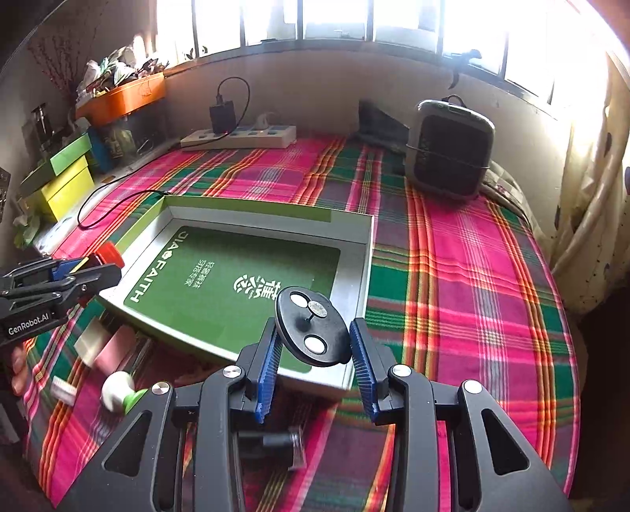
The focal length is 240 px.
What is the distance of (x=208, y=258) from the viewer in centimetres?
21.8

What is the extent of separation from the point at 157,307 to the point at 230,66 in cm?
53.5

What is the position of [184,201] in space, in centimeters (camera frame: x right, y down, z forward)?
(-14.7, -7.3, 24.3)

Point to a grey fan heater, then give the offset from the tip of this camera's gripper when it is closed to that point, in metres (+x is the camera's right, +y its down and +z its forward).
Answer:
[451, 151], offset (0.175, -0.180, 0.119)

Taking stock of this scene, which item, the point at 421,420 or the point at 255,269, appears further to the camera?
the point at 255,269

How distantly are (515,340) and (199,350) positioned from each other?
255 mm

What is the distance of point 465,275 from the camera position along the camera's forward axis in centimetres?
20.6

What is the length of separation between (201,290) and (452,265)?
0.237 meters

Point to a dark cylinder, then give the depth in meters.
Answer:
(275, 445), 0.102 meters

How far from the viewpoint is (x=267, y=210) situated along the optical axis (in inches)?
8.91

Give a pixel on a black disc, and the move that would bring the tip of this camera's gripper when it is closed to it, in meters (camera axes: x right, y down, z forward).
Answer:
(312, 329), offset (-0.001, -0.008, -0.023)

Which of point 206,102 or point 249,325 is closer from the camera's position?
point 249,325

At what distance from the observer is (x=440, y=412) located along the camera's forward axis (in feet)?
0.201

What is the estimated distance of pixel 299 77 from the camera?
1.275 ft

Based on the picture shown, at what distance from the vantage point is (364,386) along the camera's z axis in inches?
3.11

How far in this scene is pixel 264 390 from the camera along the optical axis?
0.236 ft

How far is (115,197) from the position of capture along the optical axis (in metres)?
0.329

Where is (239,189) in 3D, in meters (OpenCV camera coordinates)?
(-0.099, -0.102, 0.307)

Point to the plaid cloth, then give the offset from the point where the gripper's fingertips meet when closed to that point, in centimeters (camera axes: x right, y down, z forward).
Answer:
[472, 275], offset (15.9, -2.5, 7.7)

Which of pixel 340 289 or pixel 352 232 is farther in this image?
pixel 352 232

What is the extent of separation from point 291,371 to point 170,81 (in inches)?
28.39
